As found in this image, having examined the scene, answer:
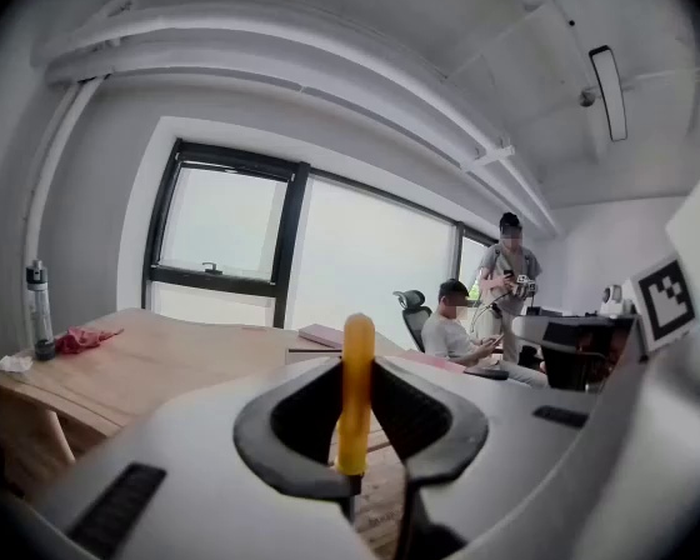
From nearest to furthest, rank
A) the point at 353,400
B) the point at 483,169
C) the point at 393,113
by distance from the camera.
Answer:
the point at 353,400
the point at 393,113
the point at 483,169

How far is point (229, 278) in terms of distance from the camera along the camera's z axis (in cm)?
112.2

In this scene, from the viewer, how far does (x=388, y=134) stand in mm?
1082

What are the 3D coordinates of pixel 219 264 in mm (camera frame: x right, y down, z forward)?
(-885, -94, 1134)

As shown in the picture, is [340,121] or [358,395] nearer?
[358,395]

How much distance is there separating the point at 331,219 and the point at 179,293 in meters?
1.21

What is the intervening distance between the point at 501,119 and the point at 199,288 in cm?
235.3

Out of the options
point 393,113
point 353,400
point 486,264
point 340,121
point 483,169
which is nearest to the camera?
point 353,400

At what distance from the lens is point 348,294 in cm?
151.9

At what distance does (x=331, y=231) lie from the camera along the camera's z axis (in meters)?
1.42

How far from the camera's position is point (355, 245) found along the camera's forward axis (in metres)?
1.50

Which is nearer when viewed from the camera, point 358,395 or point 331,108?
point 358,395

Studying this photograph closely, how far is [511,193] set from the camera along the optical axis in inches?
52.27

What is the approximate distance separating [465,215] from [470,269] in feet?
3.06

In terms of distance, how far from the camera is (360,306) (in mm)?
1574

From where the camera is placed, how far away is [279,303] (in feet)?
4.01

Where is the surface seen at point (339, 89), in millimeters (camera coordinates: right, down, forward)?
(-61, -979, 699)

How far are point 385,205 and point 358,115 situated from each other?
78.6cm

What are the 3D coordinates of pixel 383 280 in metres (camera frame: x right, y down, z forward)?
(0.290, 0.007, 1.635)

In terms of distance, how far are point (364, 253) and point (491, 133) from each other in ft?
4.30

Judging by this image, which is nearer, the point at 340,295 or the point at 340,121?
the point at 340,121

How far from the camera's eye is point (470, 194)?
1513 mm

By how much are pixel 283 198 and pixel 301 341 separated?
984mm
